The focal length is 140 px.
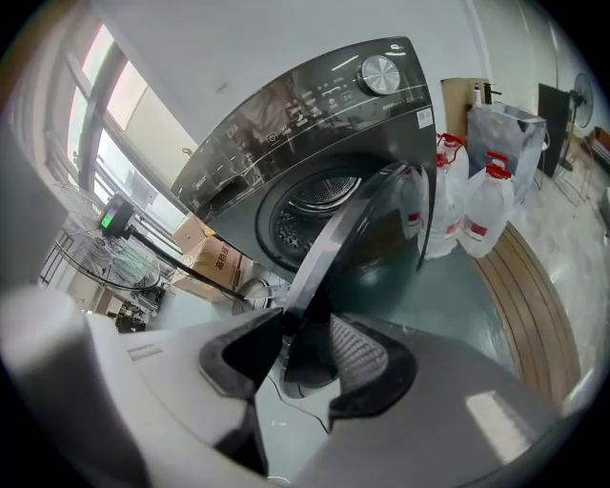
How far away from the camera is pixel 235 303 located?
3.591ft

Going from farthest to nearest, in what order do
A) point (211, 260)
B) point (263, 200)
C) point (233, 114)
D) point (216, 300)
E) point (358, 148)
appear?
point (216, 300)
point (211, 260)
point (263, 200)
point (358, 148)
point (233, 114)

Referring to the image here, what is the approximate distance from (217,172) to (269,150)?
0.117 m

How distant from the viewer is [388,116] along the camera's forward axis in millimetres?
180

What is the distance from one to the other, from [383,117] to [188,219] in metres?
1.499

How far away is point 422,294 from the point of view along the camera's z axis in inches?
22.06

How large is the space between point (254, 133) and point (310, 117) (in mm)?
96

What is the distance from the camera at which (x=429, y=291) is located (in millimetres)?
551

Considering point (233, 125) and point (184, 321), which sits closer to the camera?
point (233, 125)

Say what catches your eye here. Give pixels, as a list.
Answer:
- washer stand white jugs (481, 214)

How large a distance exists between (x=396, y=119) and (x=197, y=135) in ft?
3.837

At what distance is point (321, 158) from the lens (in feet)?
0.782

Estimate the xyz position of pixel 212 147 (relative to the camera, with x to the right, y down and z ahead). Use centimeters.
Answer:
(-17.4, -17.3, 20.8)

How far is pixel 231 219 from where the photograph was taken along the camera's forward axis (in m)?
0.342

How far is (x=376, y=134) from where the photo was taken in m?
0.205

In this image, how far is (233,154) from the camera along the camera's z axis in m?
0.223

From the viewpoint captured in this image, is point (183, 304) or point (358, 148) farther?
point (183, 304)

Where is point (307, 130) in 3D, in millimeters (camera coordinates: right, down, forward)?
(1, -181, 200)
